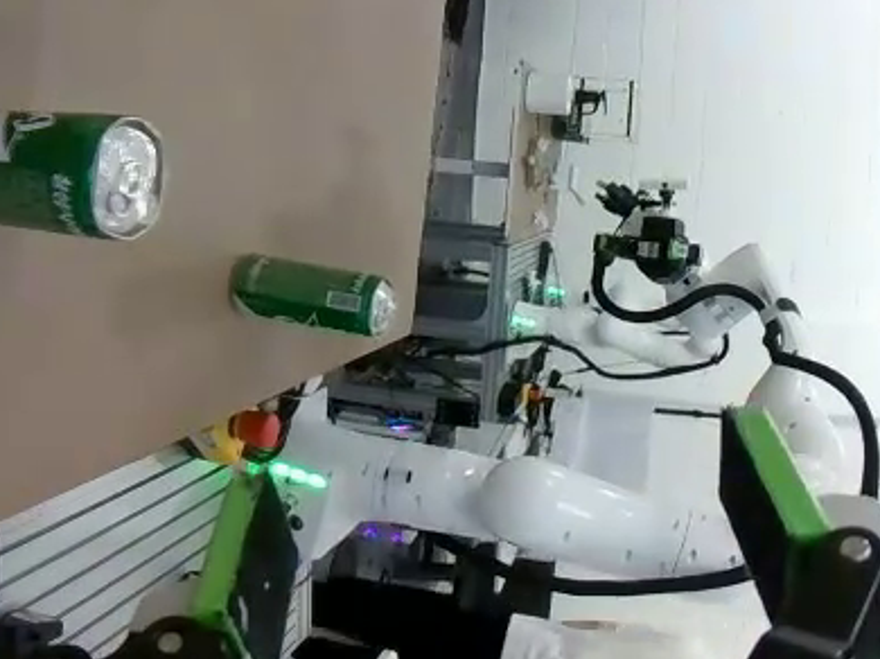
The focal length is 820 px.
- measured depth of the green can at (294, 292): 25.6 inches
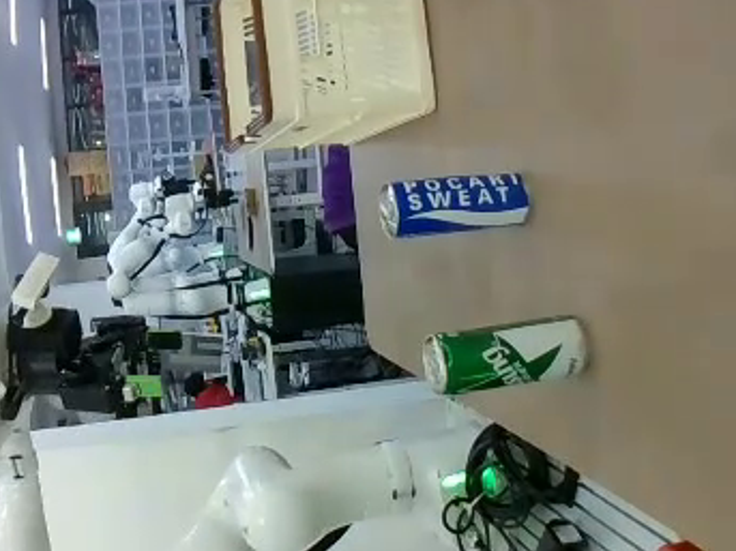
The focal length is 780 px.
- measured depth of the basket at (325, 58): 32.8 inches
